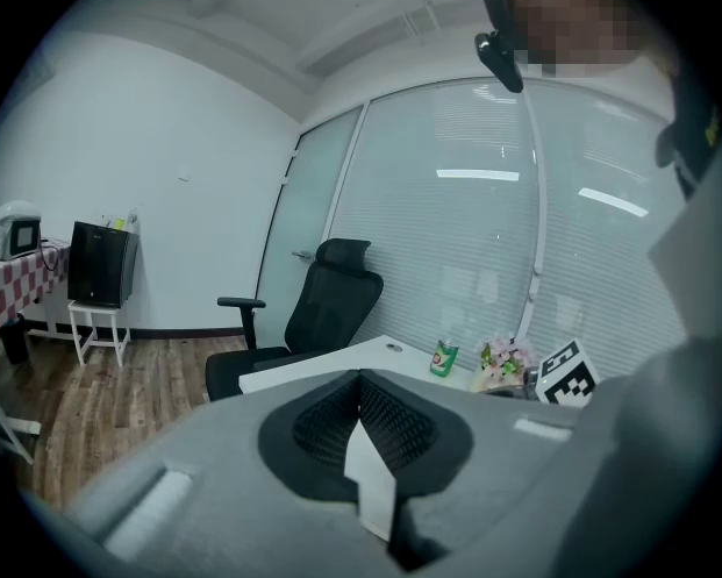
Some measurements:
In the depth comparison of the surface at (451, 187) and the surface at (356, 197), the closer one is the surface at (451, 187).
The surface at (438, 352) has a depth from the camera of 491 millimeters.
Weighing the surface at (302, 371) against the surface at (315, 225) for camera distance, the nearer is the surface at (302, 371).
For the surface at (202, 325) versus the surface at (498, 300), closer to the camera is the surface at (498, 300).
distance from the surface at (451, 187) to the surface at (498, 300) is roughly 539 millimeters
